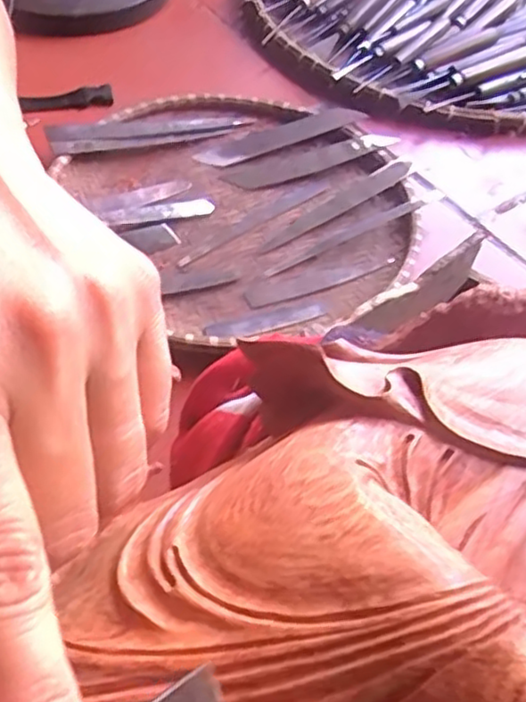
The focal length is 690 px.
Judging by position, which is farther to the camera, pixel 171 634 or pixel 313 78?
pixel 313 78

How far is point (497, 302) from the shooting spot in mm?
280

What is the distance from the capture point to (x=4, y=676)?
0.388ft

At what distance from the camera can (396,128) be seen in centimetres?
71.5

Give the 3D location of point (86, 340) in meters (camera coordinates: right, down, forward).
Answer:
(-0.037, -0.002, 0.143)

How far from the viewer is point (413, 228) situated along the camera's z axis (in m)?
0.627

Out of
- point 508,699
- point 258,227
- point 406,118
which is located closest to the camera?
point 508,699

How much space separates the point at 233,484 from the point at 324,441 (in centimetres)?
2.8

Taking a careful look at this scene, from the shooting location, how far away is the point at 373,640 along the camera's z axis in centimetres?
15.3

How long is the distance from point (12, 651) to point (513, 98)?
0.779m

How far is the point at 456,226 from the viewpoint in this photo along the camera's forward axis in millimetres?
679

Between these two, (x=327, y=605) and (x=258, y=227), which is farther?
(x=258, y=227)

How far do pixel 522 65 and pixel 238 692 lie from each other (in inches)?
31.39

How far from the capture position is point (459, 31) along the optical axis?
2.665ft

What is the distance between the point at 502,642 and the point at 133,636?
0.083m

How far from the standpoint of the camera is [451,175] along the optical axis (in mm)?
693

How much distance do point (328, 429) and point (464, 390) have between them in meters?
0.047

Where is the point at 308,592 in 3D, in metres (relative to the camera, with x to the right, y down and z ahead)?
(0.010, 0.054, 0.160)

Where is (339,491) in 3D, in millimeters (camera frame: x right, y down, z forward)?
(18, 34, 173)

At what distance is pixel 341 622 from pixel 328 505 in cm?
2.6

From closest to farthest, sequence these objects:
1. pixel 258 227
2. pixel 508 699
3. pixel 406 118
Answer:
1. pixel 508 699
2. pixel 258 227
3. pixel 406 118

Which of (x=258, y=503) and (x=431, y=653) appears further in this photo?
(x=258, y=503)

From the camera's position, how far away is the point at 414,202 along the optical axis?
65.2 cm
